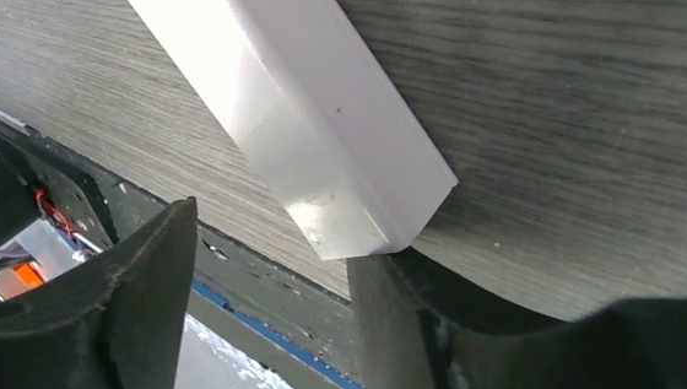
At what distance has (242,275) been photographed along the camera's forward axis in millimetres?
232

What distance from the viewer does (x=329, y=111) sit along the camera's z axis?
0.101 metres

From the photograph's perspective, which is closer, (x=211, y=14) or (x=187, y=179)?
(x=211, y=14)

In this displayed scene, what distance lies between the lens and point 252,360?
296mm

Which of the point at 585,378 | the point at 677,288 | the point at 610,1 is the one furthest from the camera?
the point at 677,288

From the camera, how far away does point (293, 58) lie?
97 millimetres

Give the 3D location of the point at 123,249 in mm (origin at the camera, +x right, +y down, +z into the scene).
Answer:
(-45, 11, 104)

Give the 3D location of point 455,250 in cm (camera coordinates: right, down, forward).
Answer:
(2.7, 1.4, 13.7)

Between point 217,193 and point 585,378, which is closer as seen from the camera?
point 585,378

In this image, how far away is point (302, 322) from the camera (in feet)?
0.733

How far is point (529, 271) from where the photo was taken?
0.413ft

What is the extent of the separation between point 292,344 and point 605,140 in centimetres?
18.4

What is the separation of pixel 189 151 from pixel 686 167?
0.483 ft

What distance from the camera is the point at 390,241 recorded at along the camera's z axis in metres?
0.109

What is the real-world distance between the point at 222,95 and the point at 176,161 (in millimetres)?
99

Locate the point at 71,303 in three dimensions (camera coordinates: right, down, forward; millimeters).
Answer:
(-41, 16, 76)

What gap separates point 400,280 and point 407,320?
1.2 centimetres

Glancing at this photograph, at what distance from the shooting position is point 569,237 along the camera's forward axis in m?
0.113

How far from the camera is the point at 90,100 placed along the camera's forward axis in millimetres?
213

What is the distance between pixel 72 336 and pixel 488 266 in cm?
9.9

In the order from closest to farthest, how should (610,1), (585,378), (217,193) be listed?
(585,378) < (610,1) < (217,193)

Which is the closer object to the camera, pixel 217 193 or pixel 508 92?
pixel 508 92

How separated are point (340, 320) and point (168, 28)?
0.426ft
